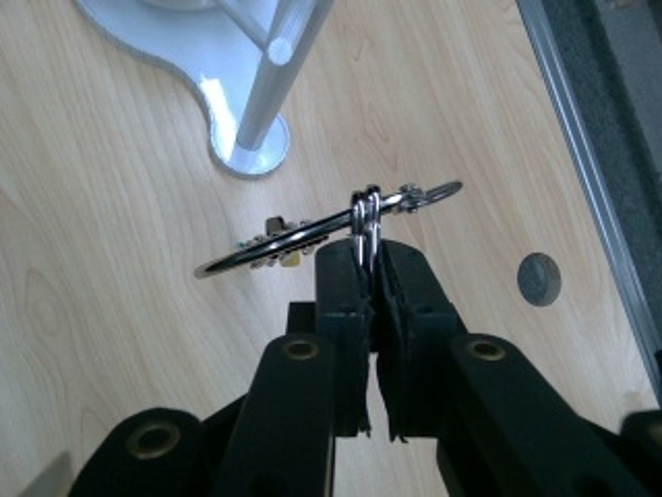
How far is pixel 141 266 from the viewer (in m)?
0.31

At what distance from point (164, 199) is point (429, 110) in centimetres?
23.2

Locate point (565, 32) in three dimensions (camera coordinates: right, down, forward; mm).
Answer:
(640, -590, 1223)

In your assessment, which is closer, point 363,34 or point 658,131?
point 363,34

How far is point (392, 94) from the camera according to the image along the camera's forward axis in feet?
1.25

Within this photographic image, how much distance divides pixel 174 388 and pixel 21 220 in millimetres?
150

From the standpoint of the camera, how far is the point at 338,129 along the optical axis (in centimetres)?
36.4

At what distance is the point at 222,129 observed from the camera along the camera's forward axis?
0.33m

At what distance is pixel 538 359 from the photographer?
401 mm

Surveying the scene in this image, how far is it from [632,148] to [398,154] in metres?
1.19

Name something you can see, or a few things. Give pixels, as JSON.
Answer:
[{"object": "keyring", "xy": [365, 214]}]

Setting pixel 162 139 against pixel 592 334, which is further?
pixel 592 334

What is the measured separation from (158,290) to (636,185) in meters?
1.35

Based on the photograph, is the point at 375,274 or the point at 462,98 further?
the point at 462,98

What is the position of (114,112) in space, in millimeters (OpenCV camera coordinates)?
(-153, -96, 315)

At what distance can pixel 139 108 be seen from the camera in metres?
0.32

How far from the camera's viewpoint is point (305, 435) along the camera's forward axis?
0.05 m

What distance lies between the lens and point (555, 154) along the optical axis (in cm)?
42.6
